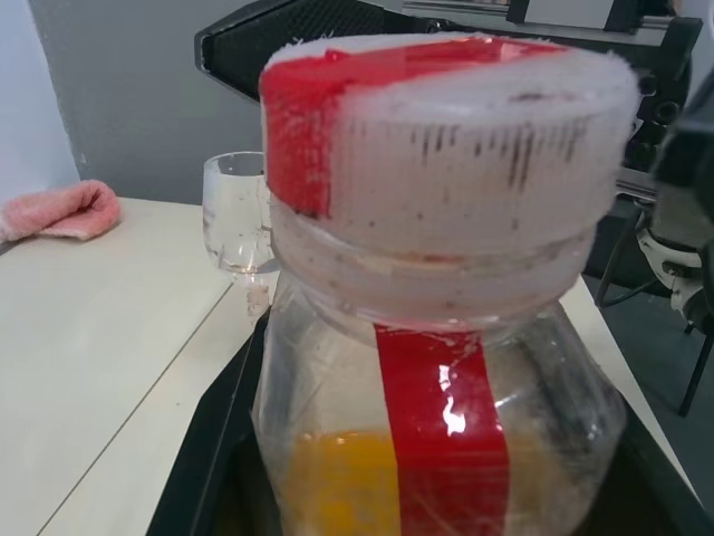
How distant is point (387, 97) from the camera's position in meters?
0.056

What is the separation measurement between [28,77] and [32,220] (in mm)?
233

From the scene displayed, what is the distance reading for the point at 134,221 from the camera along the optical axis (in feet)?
1.917

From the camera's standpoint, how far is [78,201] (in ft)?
1.754

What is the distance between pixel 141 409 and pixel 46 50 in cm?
58.1

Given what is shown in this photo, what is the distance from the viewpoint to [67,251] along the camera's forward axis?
1.667 feet

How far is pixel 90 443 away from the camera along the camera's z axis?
28.5 cm

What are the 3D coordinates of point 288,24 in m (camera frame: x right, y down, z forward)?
(-0.013, -0.049, 0.086)

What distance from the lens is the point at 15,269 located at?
0.471 m

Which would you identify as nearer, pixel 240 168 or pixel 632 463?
pixel 632 463

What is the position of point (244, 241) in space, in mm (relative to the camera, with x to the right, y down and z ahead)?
(-73, -19, 291)

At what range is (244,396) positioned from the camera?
0.217 ft

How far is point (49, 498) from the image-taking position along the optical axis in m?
0.254

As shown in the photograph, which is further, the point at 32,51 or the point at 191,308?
the point at 32,51

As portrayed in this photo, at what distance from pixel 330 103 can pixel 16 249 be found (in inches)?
23.64

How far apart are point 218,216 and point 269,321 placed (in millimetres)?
225

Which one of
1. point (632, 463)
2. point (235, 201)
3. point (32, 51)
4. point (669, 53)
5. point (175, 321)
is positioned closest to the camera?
point (632, 463)

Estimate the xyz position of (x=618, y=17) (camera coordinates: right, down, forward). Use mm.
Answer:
(61, -58, 98)

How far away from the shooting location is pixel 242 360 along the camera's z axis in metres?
0.072

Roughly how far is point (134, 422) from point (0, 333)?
18.0cm

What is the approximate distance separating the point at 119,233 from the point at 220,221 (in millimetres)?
342

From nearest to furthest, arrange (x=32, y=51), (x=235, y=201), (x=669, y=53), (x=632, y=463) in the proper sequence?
(x=632, y=463) → (x=669, y=53) → (x=235, y=201) → (x=32, y=51)

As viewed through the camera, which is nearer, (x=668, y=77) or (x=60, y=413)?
(x=668, y=77)
